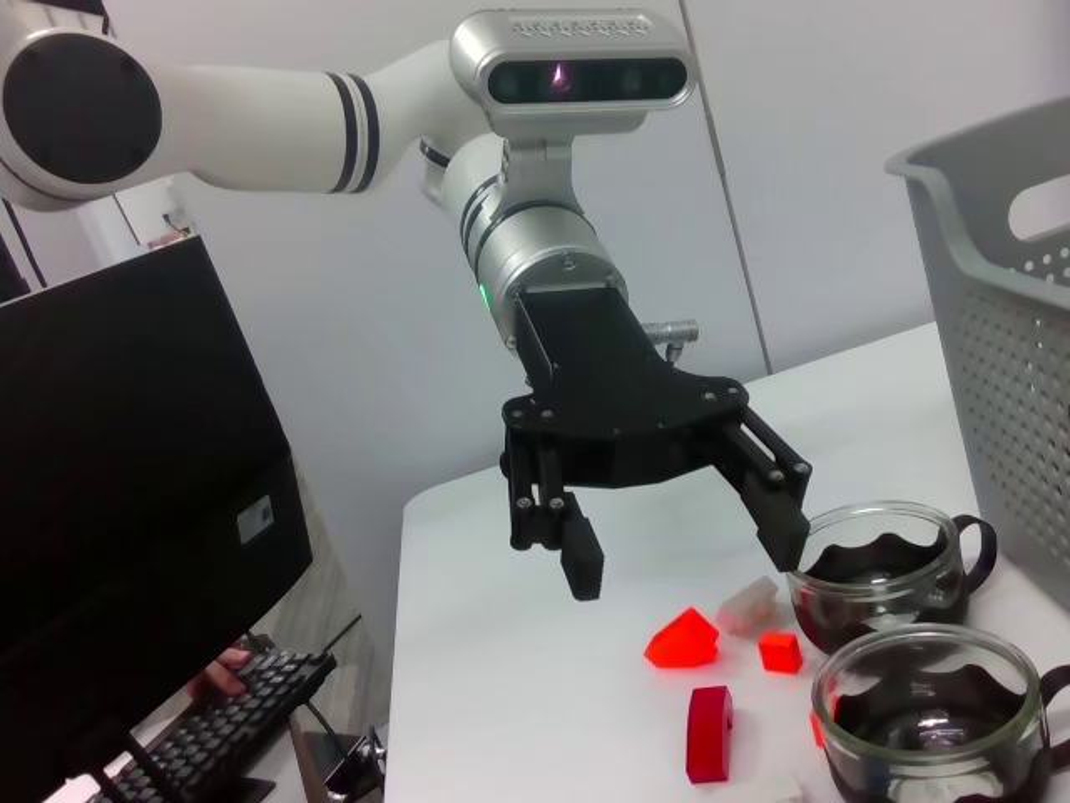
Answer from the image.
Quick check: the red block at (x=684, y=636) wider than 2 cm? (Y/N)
Y
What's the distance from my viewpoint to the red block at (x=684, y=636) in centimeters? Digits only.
48.6
